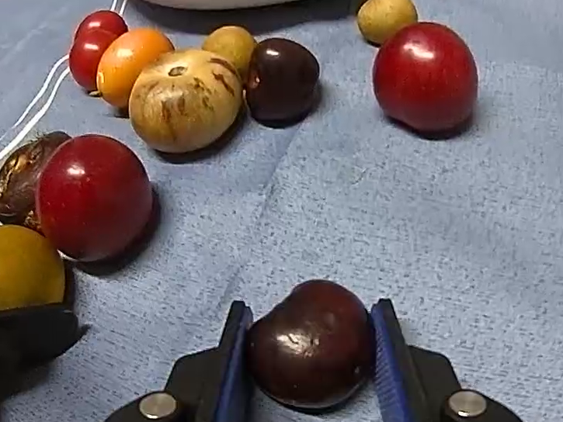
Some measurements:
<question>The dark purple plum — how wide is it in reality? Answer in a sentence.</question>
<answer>From the image, the width of the dark purple plum is estimated at 0.032m.</answer>
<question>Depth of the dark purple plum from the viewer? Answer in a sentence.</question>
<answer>In this image, the depth of the dark purple plum is roughly 0.102m.</answer>
